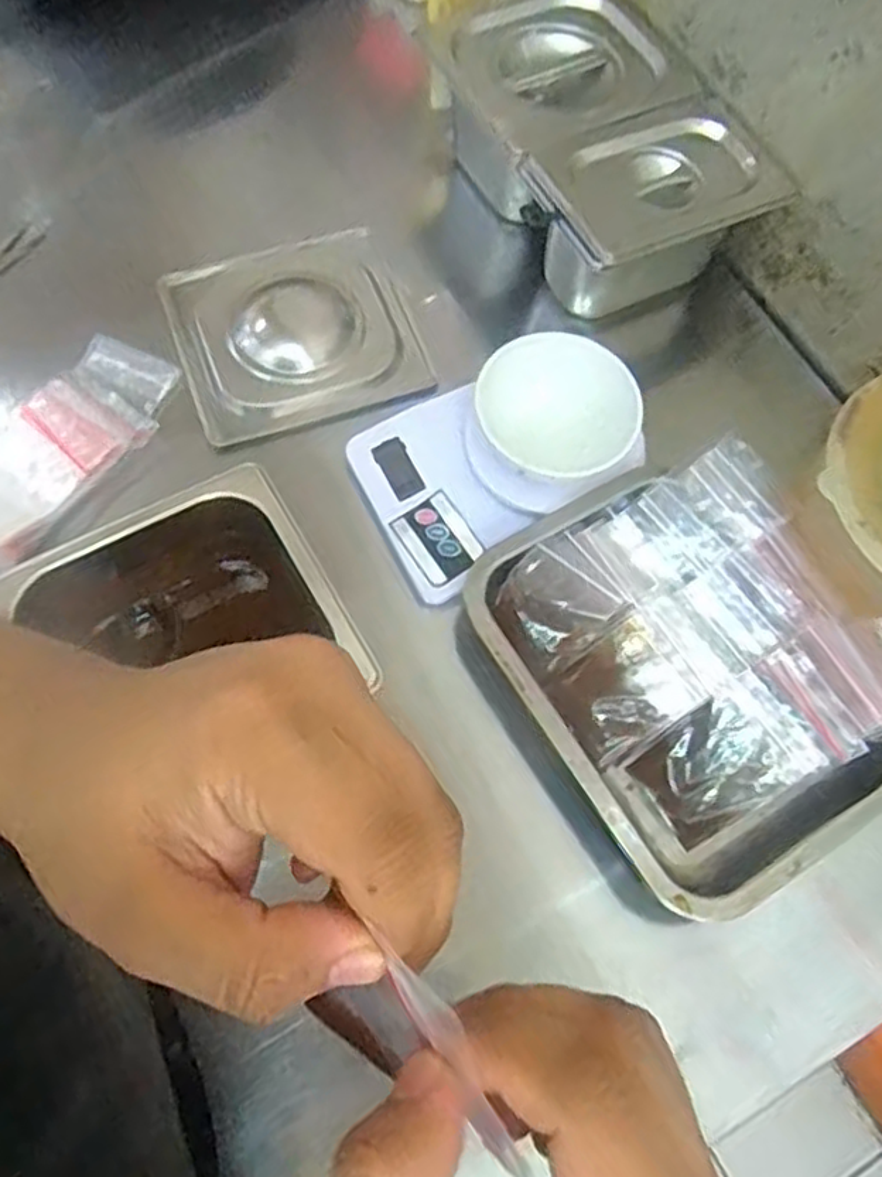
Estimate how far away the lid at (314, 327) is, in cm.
65.8
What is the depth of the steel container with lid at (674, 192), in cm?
65.9
